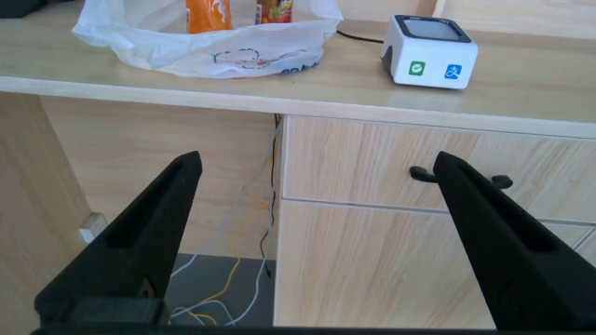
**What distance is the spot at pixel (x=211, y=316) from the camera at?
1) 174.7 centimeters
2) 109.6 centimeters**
2

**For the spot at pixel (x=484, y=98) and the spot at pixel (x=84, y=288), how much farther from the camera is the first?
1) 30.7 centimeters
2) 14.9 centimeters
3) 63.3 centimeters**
1

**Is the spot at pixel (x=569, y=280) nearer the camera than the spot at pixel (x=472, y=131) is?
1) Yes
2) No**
1

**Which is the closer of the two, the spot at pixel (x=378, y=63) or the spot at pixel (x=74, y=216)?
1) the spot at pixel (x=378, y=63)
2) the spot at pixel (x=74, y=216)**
1

